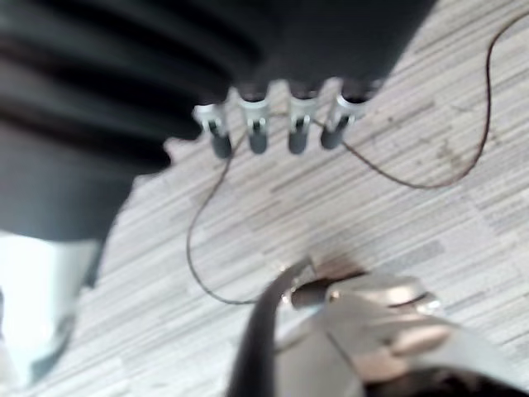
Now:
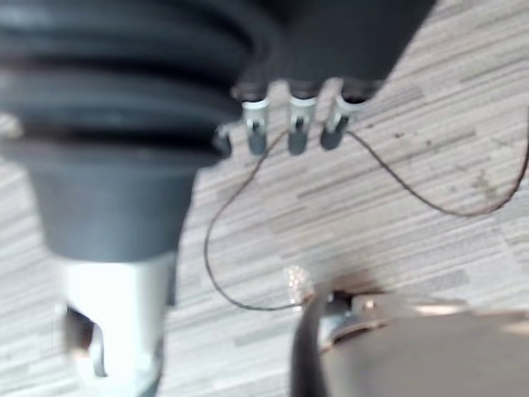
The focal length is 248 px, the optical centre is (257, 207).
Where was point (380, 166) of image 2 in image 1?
[346, 150]
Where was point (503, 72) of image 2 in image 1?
[456, 37]
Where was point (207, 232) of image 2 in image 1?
[186, 240]
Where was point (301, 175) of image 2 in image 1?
[271, 170]
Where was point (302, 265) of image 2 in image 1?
[283, 258]
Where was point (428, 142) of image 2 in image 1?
[390, 119]
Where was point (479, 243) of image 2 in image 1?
[450, 212]
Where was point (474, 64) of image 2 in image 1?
[427, 33]
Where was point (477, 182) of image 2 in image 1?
[441, 152]
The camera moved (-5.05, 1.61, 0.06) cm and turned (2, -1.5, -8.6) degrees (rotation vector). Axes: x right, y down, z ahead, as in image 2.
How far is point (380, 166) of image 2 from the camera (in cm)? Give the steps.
Same point in image 1: (346, 150)
Lens distortion: small
Without the rotation = (346, 150) rotated by (-2, 1.5, 8.6) degrees = (360, 173)
Disparity in x = 360 - 380 = -20 px
Pixels from centre = 360 - 257 = 103 px
Depth = (focal length · move right - pixels from centre · move ahead) / disparity = (248 · (-5.05) - 103 · 0.06) / (-20) = (-1252.4 - 6.18) / (-20) = -1258.58 / (-20) = 62.9 cm
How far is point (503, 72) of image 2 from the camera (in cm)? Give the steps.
Same point in image 1: (456, 37)
Lens distortion: too large to triangulate
Estimated depth ≈ 60.7 cm
